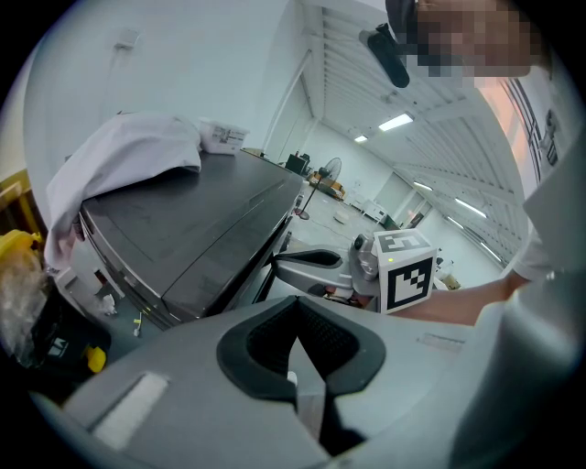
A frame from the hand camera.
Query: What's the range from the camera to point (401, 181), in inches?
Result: I'd estimate 195.1 inches.
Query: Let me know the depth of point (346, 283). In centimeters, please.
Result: Maybe 14.3 centimeters.
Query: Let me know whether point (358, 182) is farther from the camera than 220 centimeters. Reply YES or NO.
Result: YES
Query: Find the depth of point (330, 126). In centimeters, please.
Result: Somewhere near 456.2 centimeters.
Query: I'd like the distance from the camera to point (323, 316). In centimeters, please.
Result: Point (323, 316) sits about 7.6 centimeters away.
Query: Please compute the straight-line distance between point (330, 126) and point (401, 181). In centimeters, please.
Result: Looks like 380.1 centimeters.
